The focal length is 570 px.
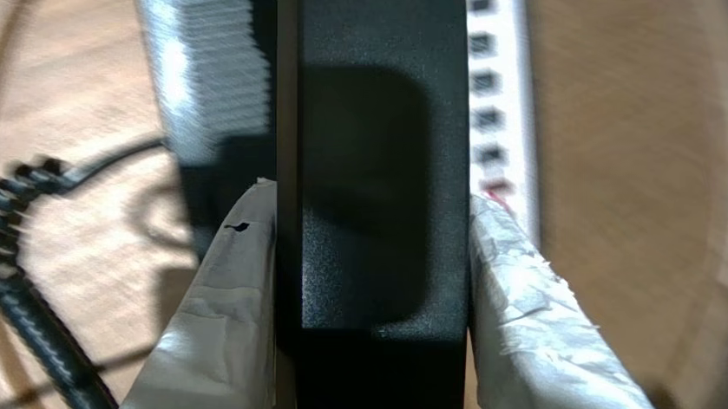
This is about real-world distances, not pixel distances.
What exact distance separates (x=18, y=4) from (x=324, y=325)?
0.721ft

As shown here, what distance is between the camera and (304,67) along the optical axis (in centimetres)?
9.5

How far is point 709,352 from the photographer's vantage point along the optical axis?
320 millimetres

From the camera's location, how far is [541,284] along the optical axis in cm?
8.8

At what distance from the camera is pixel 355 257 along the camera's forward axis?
3.57 inches

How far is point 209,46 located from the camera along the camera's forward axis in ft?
0.677

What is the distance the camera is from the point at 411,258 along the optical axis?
0.303ft

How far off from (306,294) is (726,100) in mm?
317

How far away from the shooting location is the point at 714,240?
0.324m

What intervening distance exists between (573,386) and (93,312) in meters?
0.222

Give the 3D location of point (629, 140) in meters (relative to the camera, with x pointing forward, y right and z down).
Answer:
(0.310, 0.141, -0.033)

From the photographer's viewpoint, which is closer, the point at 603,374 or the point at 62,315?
the point at 603,374

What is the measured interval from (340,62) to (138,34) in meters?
0.179

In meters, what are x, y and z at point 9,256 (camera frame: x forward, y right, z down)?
(0.219, -0.149, 0.022)

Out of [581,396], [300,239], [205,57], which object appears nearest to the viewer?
[581,396]

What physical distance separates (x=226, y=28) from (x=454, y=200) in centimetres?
14.5

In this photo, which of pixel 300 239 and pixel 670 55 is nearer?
pixel 300 239

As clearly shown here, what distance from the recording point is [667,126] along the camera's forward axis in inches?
12.41

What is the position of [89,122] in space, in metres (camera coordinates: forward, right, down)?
(0.234, -0.119, -0.036)

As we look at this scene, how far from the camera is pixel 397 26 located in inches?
3.78

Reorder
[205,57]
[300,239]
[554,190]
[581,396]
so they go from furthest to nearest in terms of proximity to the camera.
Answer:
[554,190] > [205,57] > [300,239] > [581,396]
